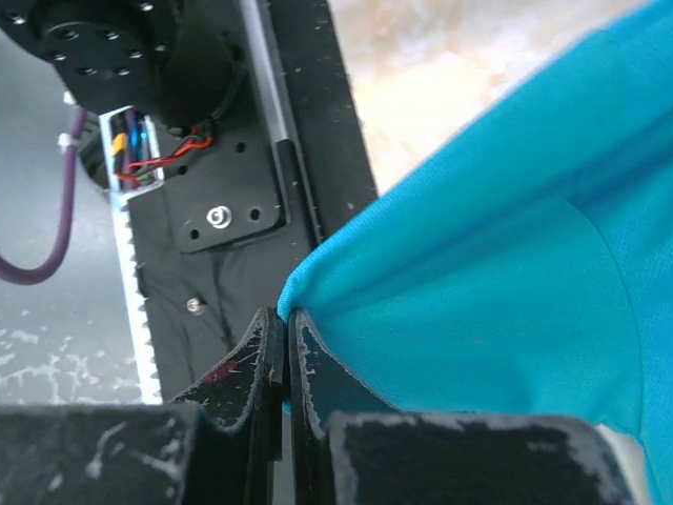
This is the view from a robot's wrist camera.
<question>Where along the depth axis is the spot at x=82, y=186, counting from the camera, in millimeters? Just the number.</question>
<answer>296</answer>
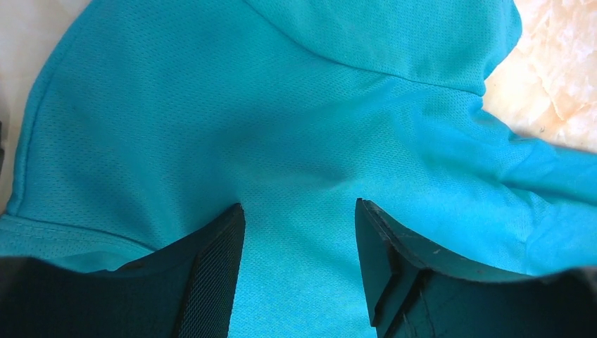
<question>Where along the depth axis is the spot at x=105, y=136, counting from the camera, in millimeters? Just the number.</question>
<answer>118</answer>
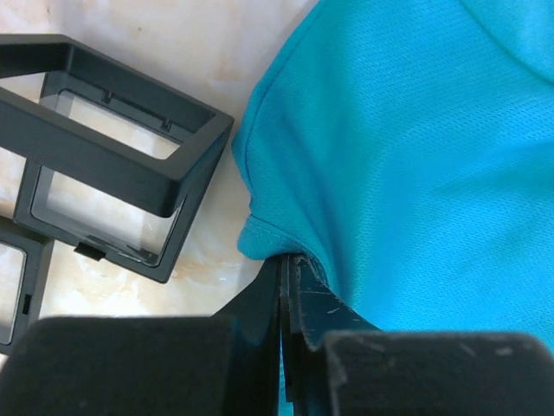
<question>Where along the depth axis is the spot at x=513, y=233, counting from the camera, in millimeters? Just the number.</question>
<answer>151</answer>
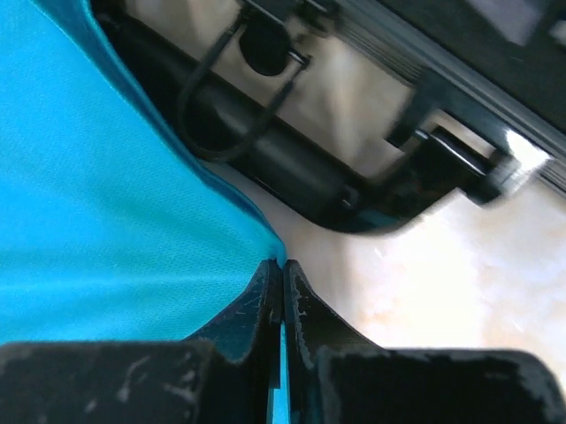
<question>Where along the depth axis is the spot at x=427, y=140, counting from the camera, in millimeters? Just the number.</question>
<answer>98</answer>
